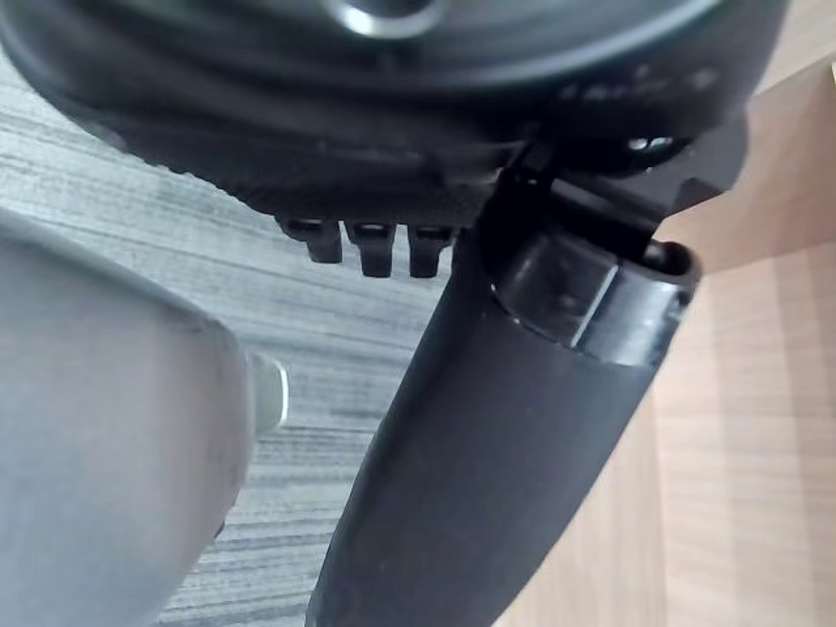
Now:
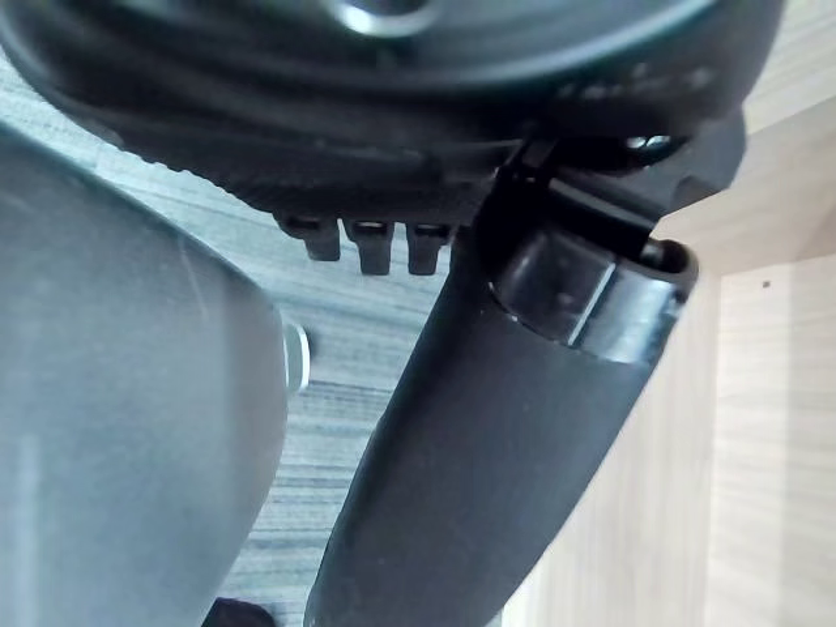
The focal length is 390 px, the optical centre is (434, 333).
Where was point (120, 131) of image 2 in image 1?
on the gripper
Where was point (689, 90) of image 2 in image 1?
on the gripper
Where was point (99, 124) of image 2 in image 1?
on the gripper
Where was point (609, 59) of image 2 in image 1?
on the gripper
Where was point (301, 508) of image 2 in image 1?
[219, 573]
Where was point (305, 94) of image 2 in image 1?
on the gripper
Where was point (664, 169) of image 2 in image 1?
on the gripper
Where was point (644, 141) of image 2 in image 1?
on the gripper
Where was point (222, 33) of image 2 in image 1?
on the gripper
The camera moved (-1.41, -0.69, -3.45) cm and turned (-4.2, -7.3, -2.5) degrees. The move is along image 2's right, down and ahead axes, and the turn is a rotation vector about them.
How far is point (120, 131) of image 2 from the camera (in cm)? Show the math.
Match in image 1: it moves with the camera, so can't triangulate
Depth ~ 4.8 cm
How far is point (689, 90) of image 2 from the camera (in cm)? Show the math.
Match in image 1: it moves with the camera, so can't triangulate
Depth ~ 4.3 cm
